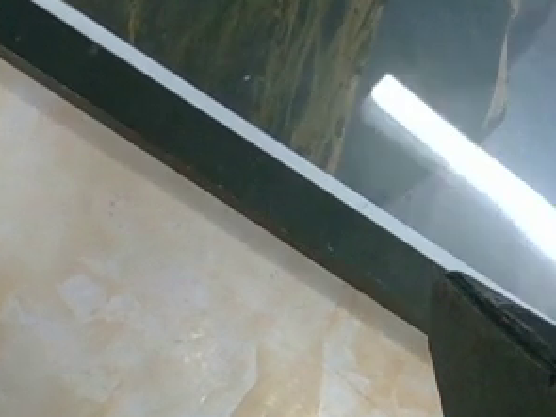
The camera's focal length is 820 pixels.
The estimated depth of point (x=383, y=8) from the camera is 31.2 cm.
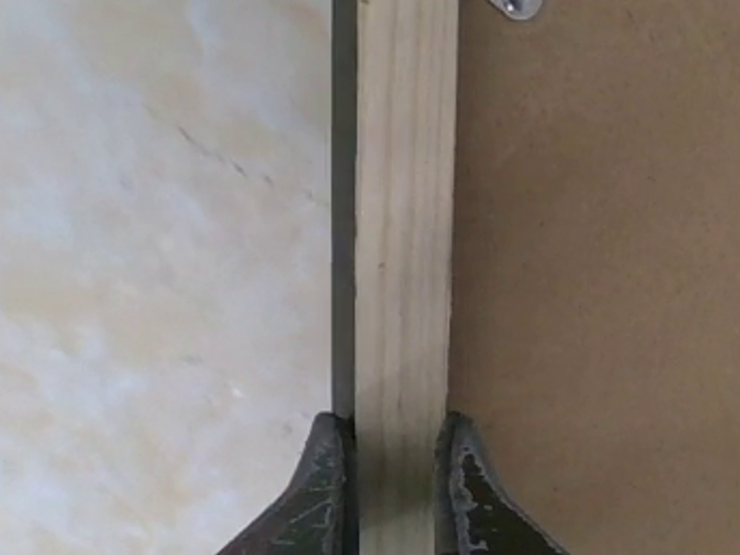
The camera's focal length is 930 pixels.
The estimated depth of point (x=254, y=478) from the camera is 25.2 cm.
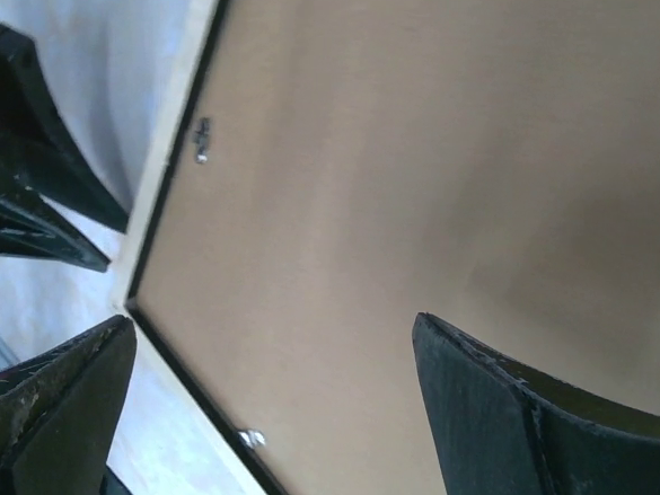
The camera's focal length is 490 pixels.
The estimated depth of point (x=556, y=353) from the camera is 15.9 cm.
